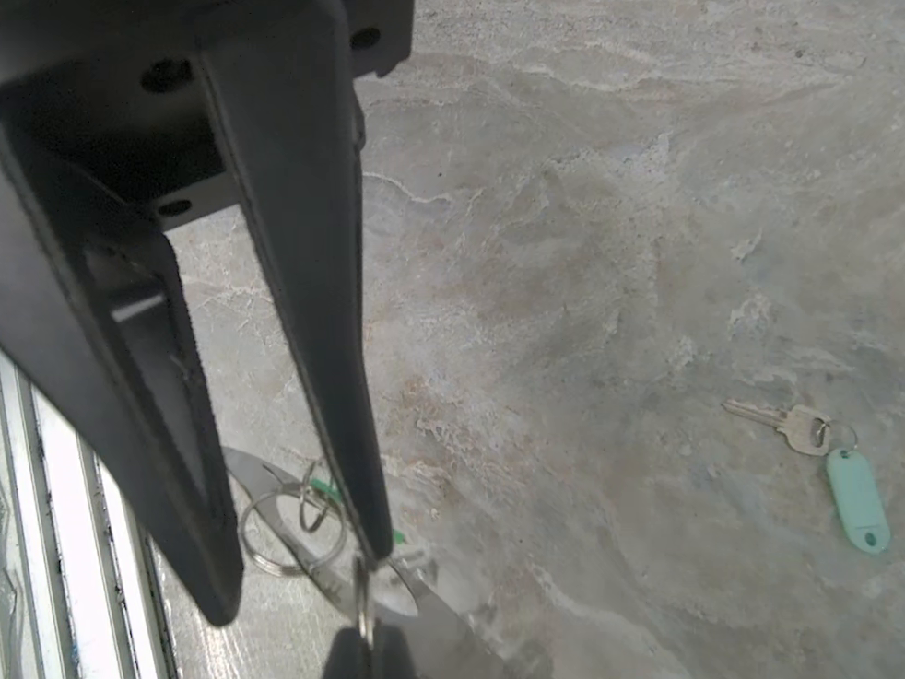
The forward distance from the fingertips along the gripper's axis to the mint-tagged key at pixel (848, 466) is 7.8 inches.
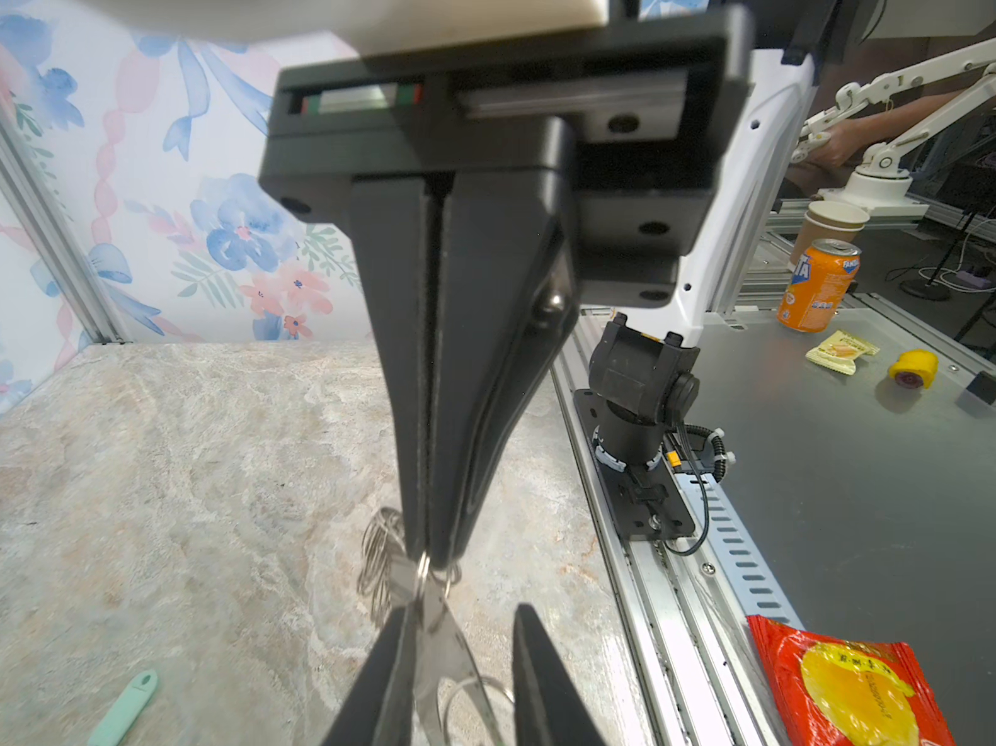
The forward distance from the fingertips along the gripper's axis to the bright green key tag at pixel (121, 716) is 3.8 inches.
